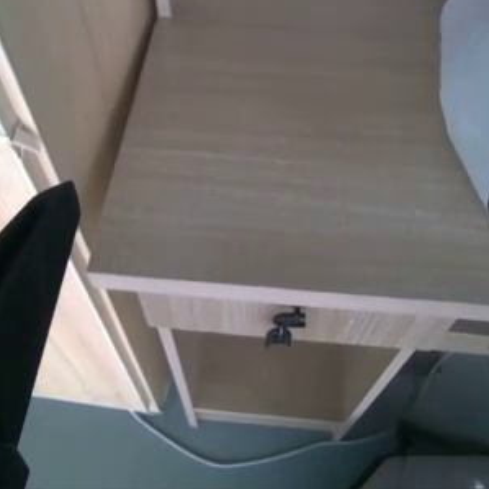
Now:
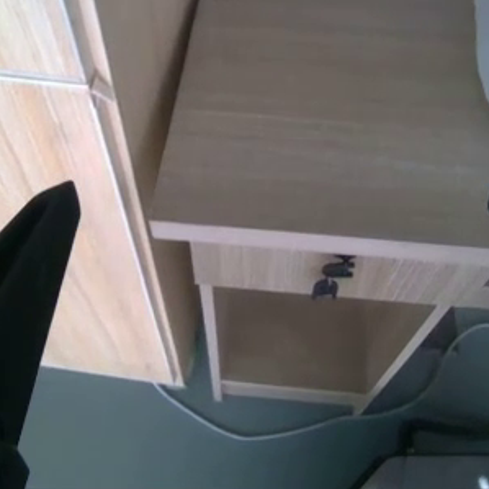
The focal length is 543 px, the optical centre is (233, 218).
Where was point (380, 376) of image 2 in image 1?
[356, 406]
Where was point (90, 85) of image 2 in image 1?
[11, 136]
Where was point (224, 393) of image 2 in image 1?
[200, 420]
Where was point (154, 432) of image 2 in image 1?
[128, 460]
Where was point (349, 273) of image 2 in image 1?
[301, 323]
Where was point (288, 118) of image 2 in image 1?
[240, 157]
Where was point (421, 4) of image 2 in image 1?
[386, 30]
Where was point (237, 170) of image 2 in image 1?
[183, 216]
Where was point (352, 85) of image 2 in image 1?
[309, 120]
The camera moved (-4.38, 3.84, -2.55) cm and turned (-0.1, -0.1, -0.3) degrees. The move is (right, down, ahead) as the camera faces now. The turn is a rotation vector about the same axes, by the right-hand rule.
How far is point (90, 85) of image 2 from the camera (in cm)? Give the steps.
Match in image 1: (11, 136)
Lens distortion: small
Corrected for the turn = (11, 136) rotated by (0.1, 0.1, 0.3) degrees = (12, 134)
Parallax in x = 12 - 90 = -78 px
Pixels from centre = 12 - 233 = -221 px
Depth = (focal length × move right - pixels from centre × move ahead) / parallax = (543 × (-4.38) - (-221) × (-2.55)) / (-78) = (-2378.34 - 563.55) / (-78) = -2941.89 / (-78) = 37.7 cm
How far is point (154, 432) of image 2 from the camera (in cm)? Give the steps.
Match in image 1: (128, 460)
Lens distortion: small
Corrected for the turn = (128, 460) rotated by (0.1, 0.1, 0.3) degrees = (128, 458)
Parallax in x = 128 - 154 = -26 px
Pixels from centre = 128 - 233 = -105 px
Depth = (focal length × move right - pixels from centre × move ahead) / parallax = (543 × (-4.38) - (-105) × (-2.55)) / (-26) = (-2378.34 - 267.75) / (-26) = -2646.09 / (-26) = 101.8 cm
